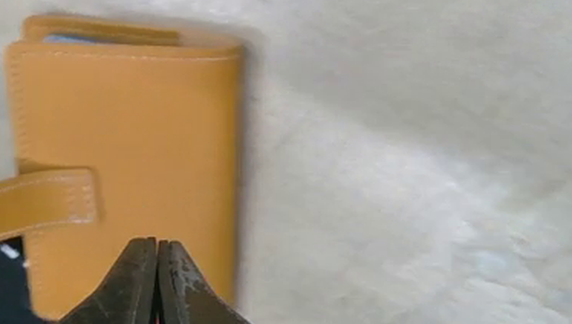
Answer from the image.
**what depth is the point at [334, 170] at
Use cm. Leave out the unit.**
21.1

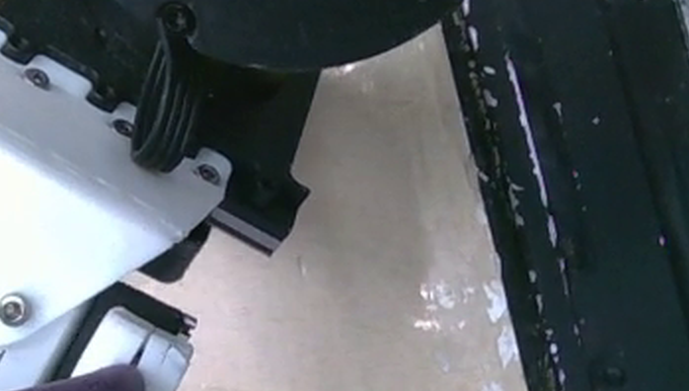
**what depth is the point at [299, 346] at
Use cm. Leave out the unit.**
28.5

